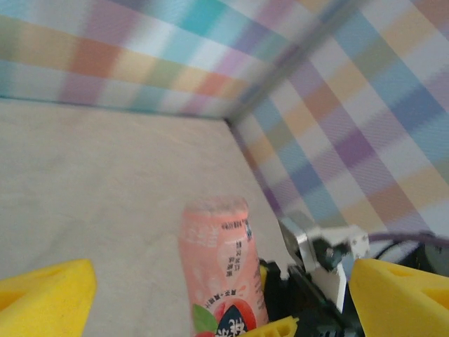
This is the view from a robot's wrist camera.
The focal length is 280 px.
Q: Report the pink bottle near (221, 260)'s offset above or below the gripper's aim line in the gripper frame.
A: Down 3.2 inches.
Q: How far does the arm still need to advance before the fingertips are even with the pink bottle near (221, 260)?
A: 3.5 inches.
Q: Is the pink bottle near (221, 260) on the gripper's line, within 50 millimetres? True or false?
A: False.
